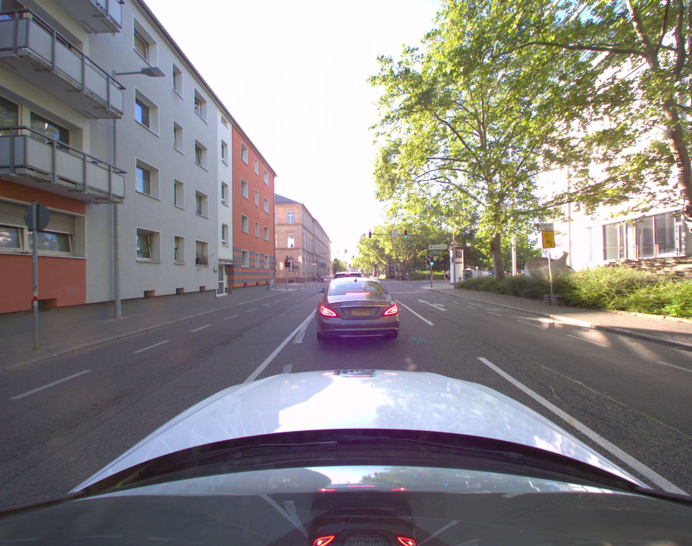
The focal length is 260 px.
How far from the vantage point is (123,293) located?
31.5 ft

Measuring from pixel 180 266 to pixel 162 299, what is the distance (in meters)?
1.77

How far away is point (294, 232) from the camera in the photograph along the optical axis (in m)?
44.7

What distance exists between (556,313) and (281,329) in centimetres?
923

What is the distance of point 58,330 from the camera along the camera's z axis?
731 cm

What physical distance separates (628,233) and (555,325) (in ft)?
71.2

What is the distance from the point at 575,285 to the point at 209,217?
60.5 feet

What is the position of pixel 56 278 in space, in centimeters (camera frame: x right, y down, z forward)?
(-845, 19, 743)

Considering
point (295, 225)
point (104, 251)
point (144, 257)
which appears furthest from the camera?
point (295, 225)

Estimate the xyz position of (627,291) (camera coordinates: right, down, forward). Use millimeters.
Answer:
(9609, 679, 8982)

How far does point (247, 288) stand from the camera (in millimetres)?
20950

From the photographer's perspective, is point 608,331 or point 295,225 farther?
point 295,225

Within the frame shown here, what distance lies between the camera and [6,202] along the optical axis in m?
6.56

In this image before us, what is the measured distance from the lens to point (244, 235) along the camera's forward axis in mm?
20207

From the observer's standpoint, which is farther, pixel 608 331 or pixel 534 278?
pixel 534 278

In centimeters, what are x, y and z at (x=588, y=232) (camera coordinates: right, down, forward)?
(2225, -356, 2422)

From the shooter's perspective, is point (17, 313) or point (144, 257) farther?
point (144, 257)

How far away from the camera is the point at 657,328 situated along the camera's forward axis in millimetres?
6425

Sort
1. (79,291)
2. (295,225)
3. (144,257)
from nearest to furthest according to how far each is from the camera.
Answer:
(79,291) < (144,257) < (295,225)

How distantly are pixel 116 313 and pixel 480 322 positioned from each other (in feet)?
40.1

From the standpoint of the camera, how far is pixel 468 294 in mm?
16955

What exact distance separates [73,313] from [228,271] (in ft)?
34.2

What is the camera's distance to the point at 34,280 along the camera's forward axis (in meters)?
6.91
